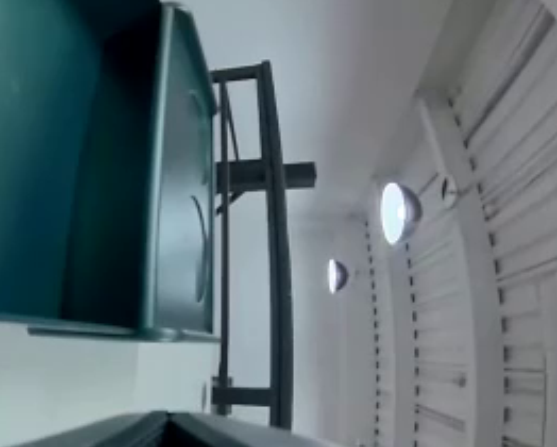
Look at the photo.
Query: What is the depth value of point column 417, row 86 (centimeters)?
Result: 274.2 cm.
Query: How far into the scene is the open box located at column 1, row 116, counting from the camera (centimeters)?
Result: 12.2 cm.
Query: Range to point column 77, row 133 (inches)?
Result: 7.2 in.
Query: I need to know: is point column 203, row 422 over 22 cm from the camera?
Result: No.
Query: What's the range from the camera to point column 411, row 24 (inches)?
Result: 87.3 in.
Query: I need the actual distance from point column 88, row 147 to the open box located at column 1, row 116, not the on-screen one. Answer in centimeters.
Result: 6.2 cm.
